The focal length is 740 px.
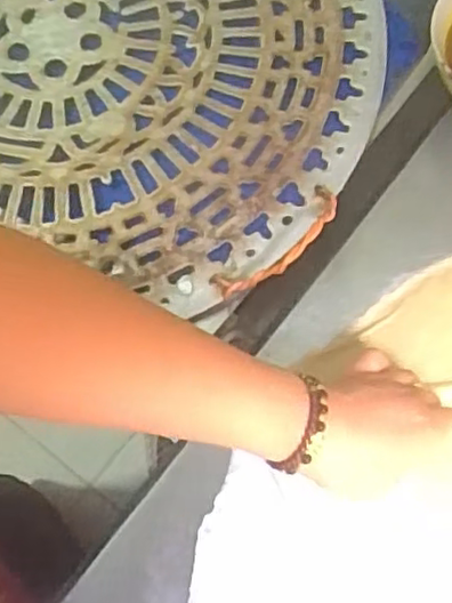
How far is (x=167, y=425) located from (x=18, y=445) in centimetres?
105.5

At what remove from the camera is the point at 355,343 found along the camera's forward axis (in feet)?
1.736

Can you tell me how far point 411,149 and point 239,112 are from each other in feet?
0.456

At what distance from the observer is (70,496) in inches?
51.71

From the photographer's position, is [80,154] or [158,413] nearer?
[158,413]

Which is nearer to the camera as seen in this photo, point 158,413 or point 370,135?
point 158,413

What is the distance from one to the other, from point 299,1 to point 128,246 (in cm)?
24.8

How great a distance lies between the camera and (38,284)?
31.4 cm

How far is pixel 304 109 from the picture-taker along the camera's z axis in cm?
57.2

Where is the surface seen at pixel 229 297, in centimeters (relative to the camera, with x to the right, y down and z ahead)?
(0.4, -0.2, 52.4)

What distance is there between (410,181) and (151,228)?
0.206 metres

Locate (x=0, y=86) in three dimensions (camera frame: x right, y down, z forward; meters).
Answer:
(-0.174, -0.168, 0.610)

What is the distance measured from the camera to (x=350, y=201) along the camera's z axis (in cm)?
56.2

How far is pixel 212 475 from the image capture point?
20.17 inches

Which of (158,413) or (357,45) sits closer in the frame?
(158,413)

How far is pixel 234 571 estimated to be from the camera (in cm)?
49.2

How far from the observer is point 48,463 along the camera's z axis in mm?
1354

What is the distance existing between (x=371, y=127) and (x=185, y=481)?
11.88 inches

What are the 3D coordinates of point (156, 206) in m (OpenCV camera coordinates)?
(-0.049, -0.070, 0.555)

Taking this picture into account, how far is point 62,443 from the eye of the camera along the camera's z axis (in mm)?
1389

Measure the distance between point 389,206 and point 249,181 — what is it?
11.3cm
